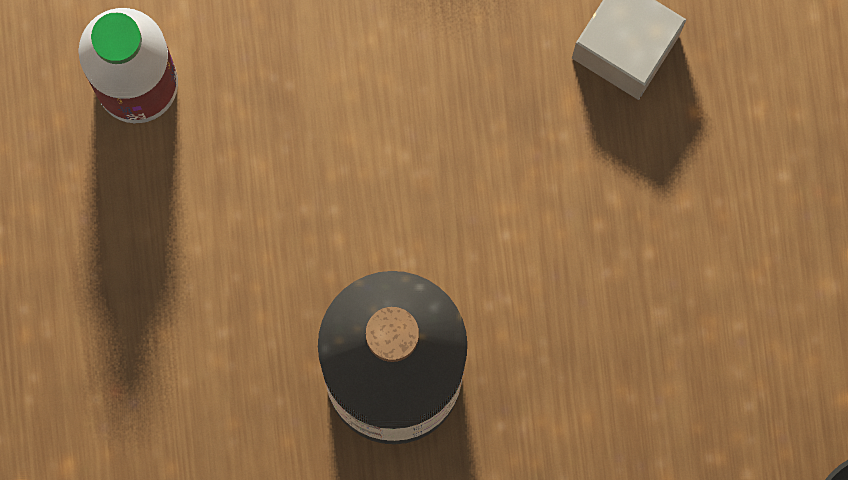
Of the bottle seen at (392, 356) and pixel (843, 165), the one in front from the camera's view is the bottle seen at (392, 356).
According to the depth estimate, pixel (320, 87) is 2.39 meters from the camera.
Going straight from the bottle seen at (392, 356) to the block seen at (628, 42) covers 0.37 meters.
